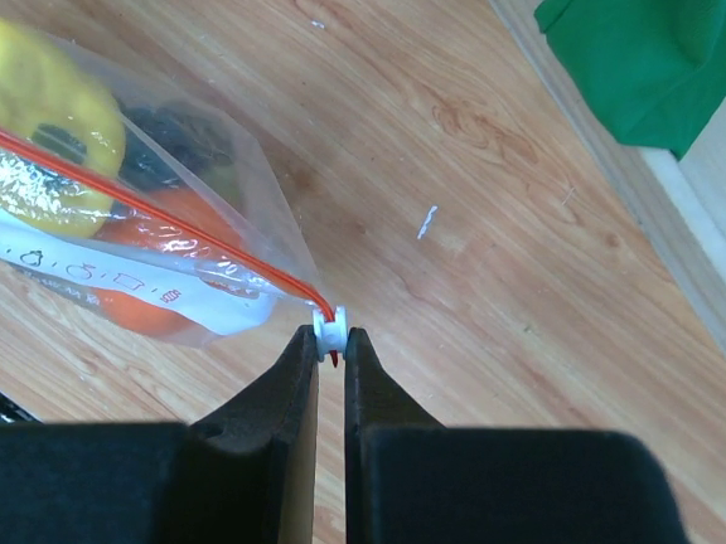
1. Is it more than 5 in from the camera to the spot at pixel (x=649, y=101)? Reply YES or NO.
YES
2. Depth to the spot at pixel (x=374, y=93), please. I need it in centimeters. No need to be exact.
34
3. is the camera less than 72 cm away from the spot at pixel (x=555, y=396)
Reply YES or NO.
YES
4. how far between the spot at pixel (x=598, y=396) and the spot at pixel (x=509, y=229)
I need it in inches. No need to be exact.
6
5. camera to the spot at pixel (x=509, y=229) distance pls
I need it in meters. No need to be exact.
0.35
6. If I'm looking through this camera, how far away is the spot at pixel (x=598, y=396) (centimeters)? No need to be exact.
36
